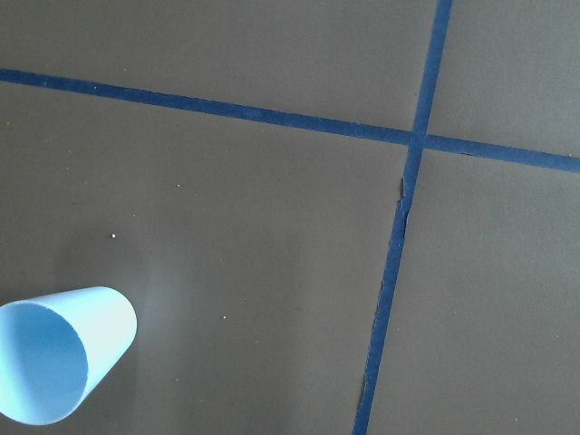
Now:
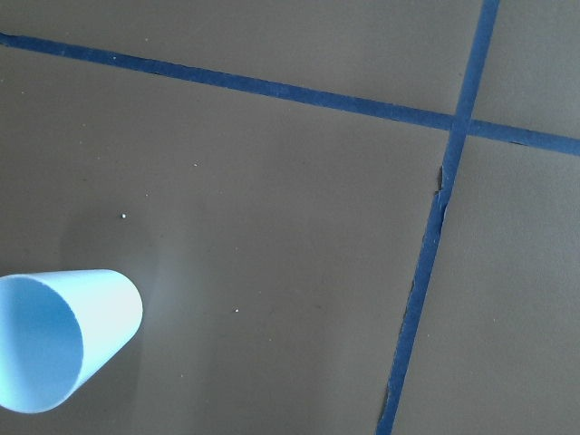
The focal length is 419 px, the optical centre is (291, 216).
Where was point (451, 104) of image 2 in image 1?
[409, 121]
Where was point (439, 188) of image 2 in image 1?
[401, 198]
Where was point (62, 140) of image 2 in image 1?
[49, 167]
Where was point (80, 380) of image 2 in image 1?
[86, 392]
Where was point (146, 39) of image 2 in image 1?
[124, 69]
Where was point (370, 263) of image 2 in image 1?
[343, 267]
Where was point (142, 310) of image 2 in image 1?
[136, 321]
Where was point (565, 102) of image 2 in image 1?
[509, 116]
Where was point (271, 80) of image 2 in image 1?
[244, 104]
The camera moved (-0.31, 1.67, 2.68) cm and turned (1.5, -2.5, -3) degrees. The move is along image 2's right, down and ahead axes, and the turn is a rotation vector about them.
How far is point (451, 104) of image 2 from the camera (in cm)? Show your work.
Match in image 1: (409, 121)
Lens distortion: small
Corrected for the turn = (409, 121) rotated by (-1.5, 2.5, 3) degrees = (433, 138)
Disparity in y = 138 - 104 = 34 px
Pixels from centre = 138 - 216 = -78 px
Depth = (focal length · move down - pixels from centre · move ahead) / disparity = (419 · 1.67 - (-78) · 2.68) / 34 = (699.73 - (-209.04)) / 34 = 908.77 / 34 = 26.7 cm
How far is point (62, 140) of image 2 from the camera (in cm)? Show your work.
Match in image 1: (49, 167)
Lens distortion: small
Corrected for the turn = (49, 167) rotated by (-1.5, 2.5, 3) degrees = (76, 167)
Disparity in y = 167 - 140 = 27 px
Pixels from centre = 167 - 216 = -49 px
Depth = (focal length · move down - pixels from centre · move ahead) / disparity = (419 · 1.67 - (-49) · 2.68) / 27 = (699.73 - (-131.32)) / 27 = 831.05 / 27 = 30.8 cm
